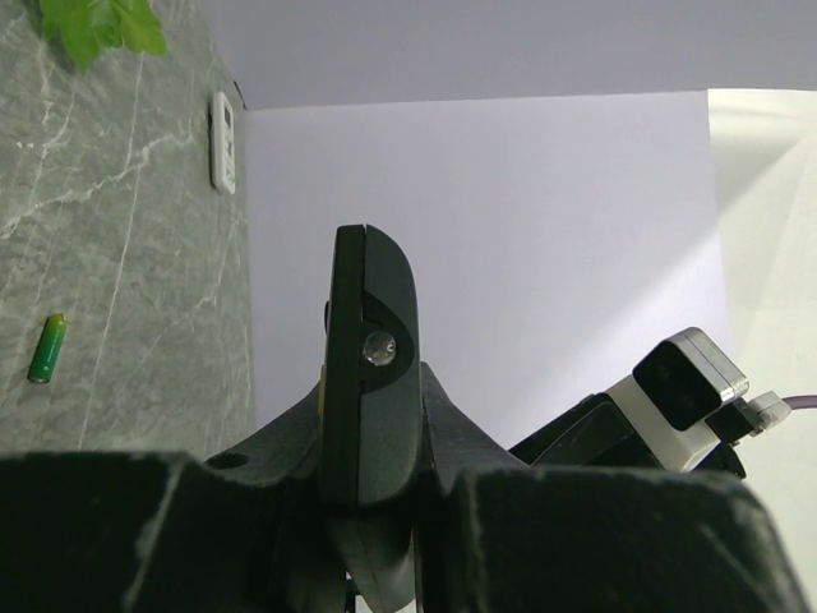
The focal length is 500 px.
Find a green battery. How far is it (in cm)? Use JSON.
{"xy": [41, 370], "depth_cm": 28.6}
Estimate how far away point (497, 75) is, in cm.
87.1
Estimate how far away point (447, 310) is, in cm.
87.6
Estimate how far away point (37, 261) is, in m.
0.300
